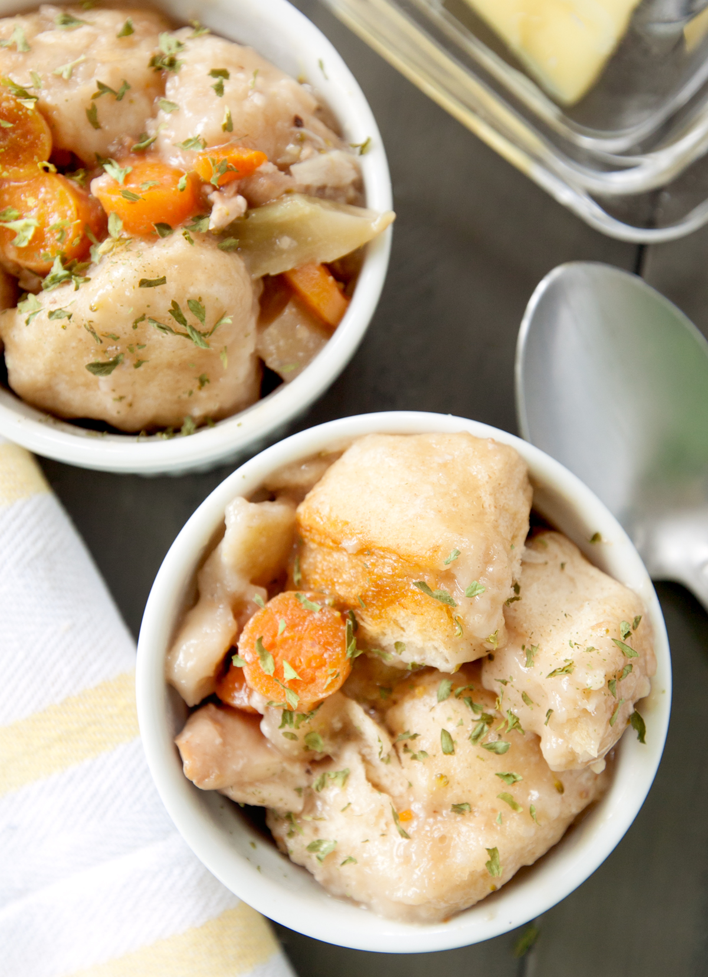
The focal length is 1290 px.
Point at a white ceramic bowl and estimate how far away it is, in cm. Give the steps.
Location: (294, 880)
Endpoints: (168, 810), (657, 607)
Size in the image = sqrt((657 - 168)^2 + (810 - 607)^2) = 529 px
True size: about 9.9 cm
Distance from the camera = focal length * true size / size in the image = 1290 * 9.9 / 529 = 24.1 cm
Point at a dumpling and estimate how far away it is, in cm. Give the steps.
Location: (419, 541)
Endpoints: (397, 436), (446, 670)
Size in the image = sqrt((446 - 397)^2 + (670 - 436)^2) = 239 px
True size: about 4.3 cm
Distance from the camera = focal length * true size / size in the image = 1290 * 4.3 / 239 = 23.2 cm
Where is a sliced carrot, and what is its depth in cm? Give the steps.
Location: (294, 650)
Endpoints: (291, 590), (297, 709)
Size in the image = sqrt((297 - 291)^2 + (709 - 590)^2) = 119 px
True size: about 2.2 cm
Distance from the camera = focal length * true size / size in the image = 1290 * 2.2 / 119 = 23.8 cm
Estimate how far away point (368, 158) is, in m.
0.266
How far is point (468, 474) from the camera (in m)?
0.234
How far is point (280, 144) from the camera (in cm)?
25.9
